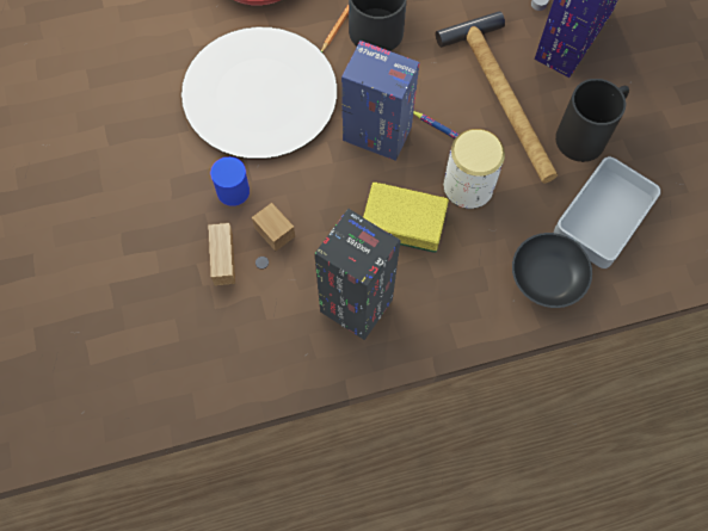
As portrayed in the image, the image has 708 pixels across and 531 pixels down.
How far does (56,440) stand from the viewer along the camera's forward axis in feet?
3.714

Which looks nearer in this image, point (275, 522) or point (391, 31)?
point (391, 31)

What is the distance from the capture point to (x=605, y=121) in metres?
1.281

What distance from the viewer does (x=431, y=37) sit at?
1.374m

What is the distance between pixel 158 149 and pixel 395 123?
1.192ft

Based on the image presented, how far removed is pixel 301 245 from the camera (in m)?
1.237

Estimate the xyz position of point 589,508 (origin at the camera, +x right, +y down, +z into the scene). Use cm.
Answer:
(55.2, 57.1, 199.6)

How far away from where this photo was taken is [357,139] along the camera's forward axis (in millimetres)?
1277

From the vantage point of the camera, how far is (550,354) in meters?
2.137

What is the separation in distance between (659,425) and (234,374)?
1.304 m

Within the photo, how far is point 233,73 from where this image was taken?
1341mm

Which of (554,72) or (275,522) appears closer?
(554,72)

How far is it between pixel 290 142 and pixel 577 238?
1.458ft

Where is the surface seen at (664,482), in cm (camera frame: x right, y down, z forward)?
(73.9, 51.8, 201.9)

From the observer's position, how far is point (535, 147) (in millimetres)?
1270

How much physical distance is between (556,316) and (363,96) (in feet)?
1.336
